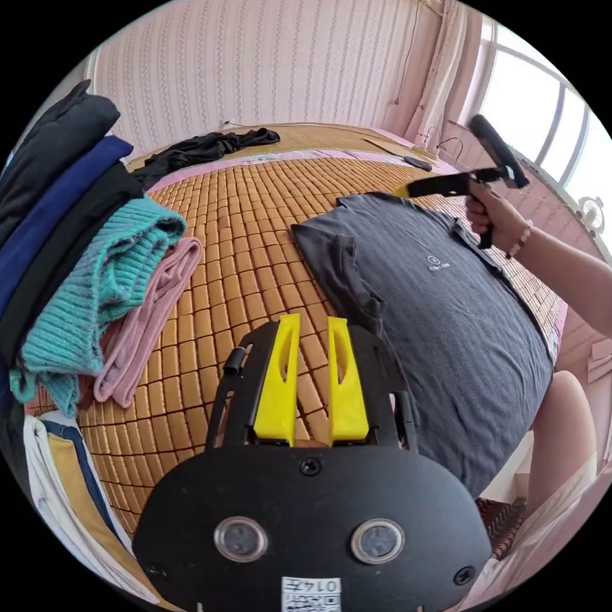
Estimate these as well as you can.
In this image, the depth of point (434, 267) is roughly 28.9cm.
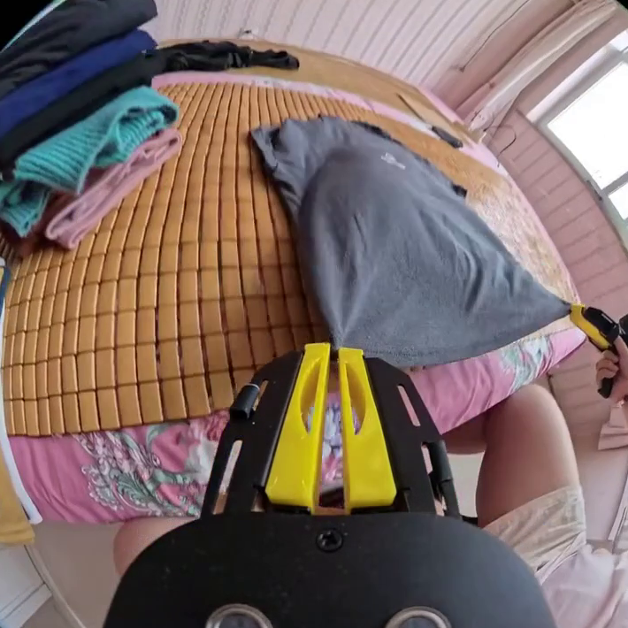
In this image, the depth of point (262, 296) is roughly 27.1cm.
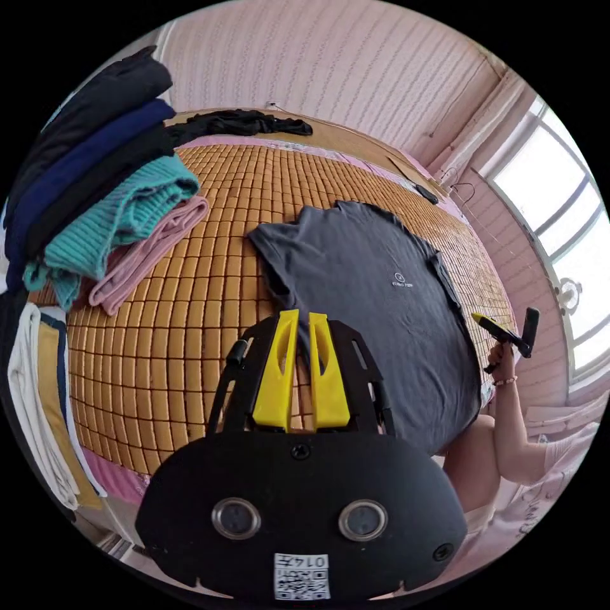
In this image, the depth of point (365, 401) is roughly 6.6cm.
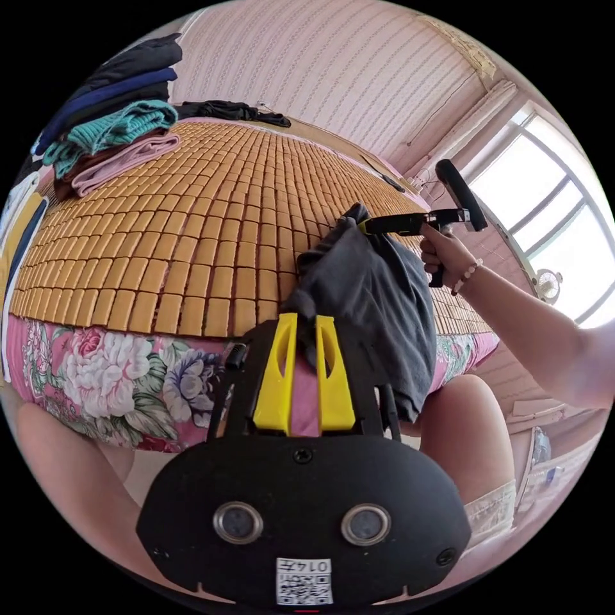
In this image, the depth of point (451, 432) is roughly 19.8cm.
